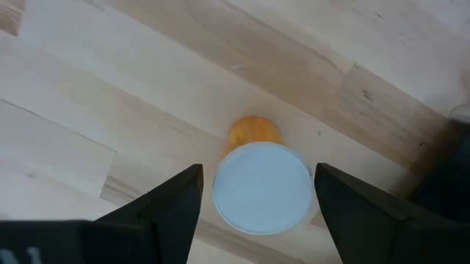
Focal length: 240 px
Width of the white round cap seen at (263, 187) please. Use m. 0.043 m
